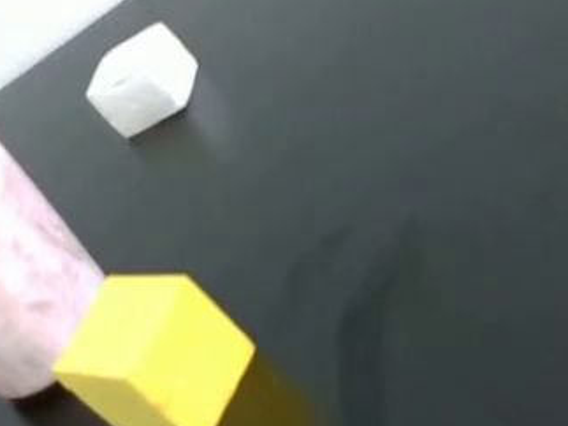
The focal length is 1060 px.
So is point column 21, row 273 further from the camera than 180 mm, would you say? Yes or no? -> Yes.
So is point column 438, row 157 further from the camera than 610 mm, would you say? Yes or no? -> No.
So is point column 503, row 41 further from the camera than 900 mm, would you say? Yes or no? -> No.
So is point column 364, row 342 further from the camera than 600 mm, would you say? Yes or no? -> No.
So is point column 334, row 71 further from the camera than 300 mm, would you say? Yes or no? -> Yes.
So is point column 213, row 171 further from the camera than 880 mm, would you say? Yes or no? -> No.
